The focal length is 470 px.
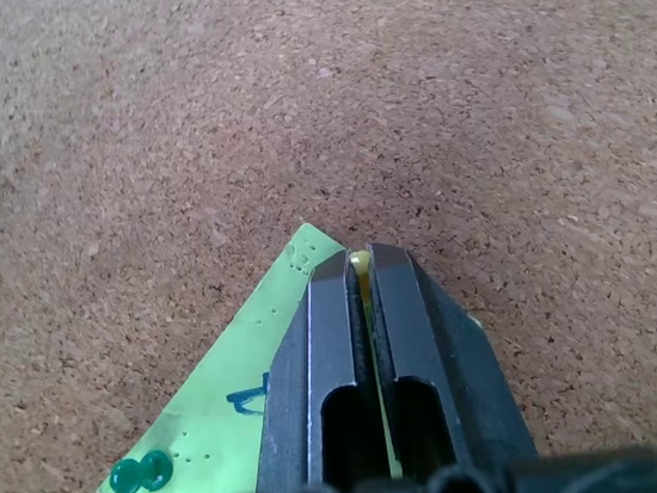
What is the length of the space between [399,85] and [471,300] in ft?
0.225

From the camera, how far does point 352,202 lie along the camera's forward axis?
0.410ft

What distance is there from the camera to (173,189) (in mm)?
134

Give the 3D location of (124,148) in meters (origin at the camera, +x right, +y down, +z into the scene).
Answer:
(-0.063, -0.031, 0.144)

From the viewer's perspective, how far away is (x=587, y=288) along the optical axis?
108 mm

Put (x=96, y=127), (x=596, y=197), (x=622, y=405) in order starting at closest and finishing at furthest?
(x=622, y=405) → (x=596, y=197) → (x=96, y=127)

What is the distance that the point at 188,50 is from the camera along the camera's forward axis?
160 millimetres

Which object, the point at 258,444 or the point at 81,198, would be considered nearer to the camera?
the point at 258,444

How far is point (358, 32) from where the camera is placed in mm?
153

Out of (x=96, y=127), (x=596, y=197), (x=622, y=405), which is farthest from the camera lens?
(x=96, y=127)

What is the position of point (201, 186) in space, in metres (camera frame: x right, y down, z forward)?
(-0.036, -0.017, 0.133)

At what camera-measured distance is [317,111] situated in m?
0.140

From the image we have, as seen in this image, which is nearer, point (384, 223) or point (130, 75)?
point (384, 223)

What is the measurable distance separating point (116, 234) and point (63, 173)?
0.032 m

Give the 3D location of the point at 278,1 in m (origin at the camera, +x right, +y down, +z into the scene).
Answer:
(-0.017, -0.087, 0.165)

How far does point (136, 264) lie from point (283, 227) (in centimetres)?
4.1

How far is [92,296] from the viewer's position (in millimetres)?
122

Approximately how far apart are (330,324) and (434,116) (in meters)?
0.082

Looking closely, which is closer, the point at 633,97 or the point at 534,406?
the point at 534,406

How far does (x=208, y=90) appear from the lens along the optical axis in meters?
0.150

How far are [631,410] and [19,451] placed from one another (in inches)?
5.30

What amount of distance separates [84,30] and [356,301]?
0.160 m

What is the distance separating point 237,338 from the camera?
0.366 ft
